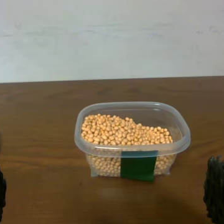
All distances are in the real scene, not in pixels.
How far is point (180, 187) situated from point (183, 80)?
0.389 m

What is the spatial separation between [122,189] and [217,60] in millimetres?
499

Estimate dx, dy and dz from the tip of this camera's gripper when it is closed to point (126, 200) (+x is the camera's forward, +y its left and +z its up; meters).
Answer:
(0.174, -0.025, -0.083)

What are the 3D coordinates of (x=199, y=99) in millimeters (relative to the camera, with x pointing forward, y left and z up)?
(503, -212, 30)

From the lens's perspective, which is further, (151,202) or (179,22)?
(179,22)

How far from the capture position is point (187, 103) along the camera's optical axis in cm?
48.8

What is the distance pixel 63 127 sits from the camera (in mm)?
410

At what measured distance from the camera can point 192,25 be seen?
540mm

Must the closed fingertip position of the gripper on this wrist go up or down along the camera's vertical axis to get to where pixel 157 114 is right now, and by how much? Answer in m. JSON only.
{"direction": "up", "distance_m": 0.030}

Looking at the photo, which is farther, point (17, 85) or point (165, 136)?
point (17, 85)

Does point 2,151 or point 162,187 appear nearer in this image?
point 162,187

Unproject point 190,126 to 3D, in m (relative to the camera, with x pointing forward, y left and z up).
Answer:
(0.412, -0.157, -0.028)

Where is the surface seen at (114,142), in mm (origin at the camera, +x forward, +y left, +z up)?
(271, -3, -40)

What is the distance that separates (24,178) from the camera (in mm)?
298

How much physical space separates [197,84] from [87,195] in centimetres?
44.8

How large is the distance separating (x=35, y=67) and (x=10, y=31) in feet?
0.363

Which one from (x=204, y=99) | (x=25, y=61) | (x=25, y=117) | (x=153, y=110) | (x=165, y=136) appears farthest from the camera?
(x=25, y=61)

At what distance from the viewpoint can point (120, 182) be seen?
29.3cm

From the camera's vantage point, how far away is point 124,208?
25.9cm

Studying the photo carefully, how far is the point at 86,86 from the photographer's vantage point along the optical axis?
22.49 inches

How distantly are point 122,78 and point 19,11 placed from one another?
1.077 feet

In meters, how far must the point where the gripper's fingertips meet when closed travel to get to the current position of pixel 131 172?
0.195

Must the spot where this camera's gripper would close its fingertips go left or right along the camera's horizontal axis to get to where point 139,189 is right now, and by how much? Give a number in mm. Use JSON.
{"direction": "right", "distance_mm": 43}

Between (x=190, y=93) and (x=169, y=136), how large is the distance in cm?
26.2

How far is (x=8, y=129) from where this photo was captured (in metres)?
0.405

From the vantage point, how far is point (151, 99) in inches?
19.85

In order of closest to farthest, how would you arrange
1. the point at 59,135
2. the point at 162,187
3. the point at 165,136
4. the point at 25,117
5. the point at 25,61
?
the point at 162,187
the point at 165,136
the point at 59,135
the point at 25,117
the point at 25,61
